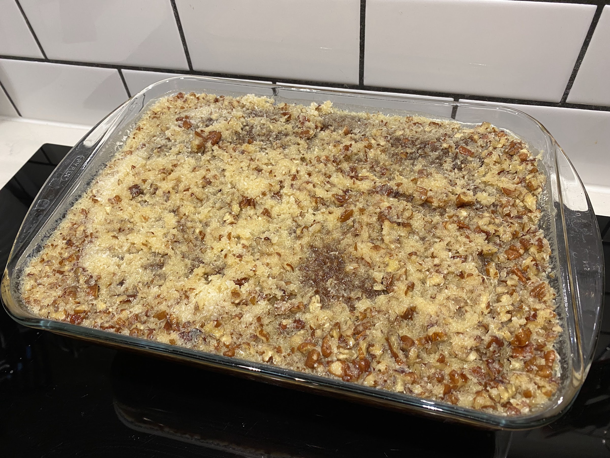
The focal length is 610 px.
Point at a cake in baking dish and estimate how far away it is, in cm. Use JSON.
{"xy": [317, 246], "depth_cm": 39.6}
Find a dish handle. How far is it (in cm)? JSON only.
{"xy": [61, 182], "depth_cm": 43.9}
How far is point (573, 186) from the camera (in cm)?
39.7
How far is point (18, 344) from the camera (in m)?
0.428
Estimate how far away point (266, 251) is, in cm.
39.0
